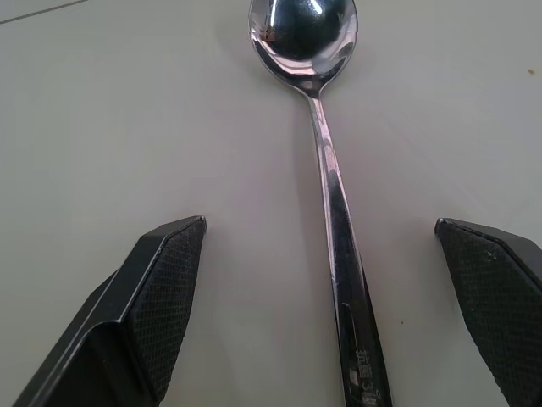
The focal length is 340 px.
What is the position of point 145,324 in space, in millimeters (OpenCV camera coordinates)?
(-23, 23, 62)

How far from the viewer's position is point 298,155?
0.377 ft

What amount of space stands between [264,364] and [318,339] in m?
0.016

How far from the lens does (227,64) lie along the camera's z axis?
133 millimetres

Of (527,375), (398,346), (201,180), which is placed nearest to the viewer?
(527,375)

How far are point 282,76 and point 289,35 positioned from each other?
0.049 feet

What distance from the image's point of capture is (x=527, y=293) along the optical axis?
6.2 centimetres

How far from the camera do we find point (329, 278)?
0.097m

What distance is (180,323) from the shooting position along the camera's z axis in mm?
78

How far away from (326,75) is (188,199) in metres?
0.067

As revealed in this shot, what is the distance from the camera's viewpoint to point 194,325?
93 millimetres

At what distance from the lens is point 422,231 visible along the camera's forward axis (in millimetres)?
103

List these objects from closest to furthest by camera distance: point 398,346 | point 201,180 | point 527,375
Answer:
point 527,375 → point 398,346 → point 201,180

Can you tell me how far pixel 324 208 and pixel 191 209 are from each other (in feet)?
0.142

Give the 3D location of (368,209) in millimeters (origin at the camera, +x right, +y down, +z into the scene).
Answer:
(32, 2, 105)

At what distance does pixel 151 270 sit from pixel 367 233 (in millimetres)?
65

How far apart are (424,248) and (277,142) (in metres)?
0.059

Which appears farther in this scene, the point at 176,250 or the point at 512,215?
the point at 512,215

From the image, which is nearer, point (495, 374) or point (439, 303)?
point (495, 374)

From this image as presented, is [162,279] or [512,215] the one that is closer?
[162,279]

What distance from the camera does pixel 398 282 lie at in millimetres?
95

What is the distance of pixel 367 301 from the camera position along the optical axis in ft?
0.301

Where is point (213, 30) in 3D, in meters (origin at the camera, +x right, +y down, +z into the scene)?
(-0.024, -0.074, 0.142)
